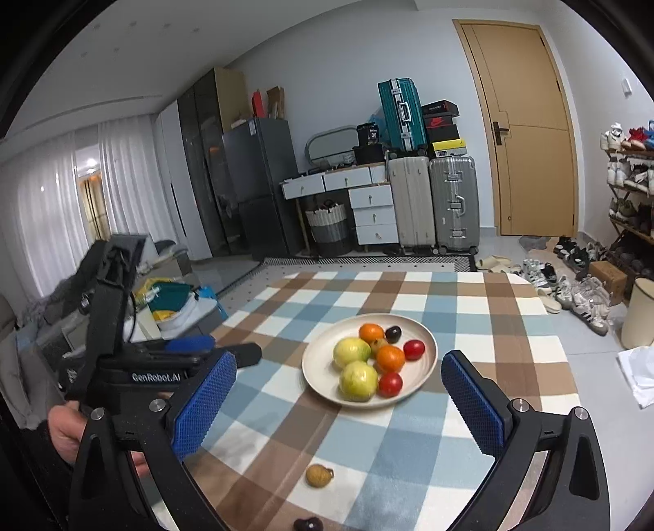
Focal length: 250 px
**Range to point 191,216? I need it in meters. Leave out the unit.**
3.57

**Distance of point 305,381 from the lens? I need it in meters. Leave out the unit.**
0.40

**Could you estimate how far point 251,353 is from the camera? I need it in meters. Leave out the unit.**
0.18

**I'm trying to figure out if point 472,91 or point 226,216 is closer to the camera. Which?**
point 472,91

**Tell me the distance from the viewpoint to point 198,230. I need it in meters. Leave out the unit.**
3.66

**Please give distance of point 472,91 from point 198,230. I need it in meters. Leave out the unit.**
4.41

**For this image, determine the depth of point 413,323. I need it in meters. Leave out the unit.**
0.44

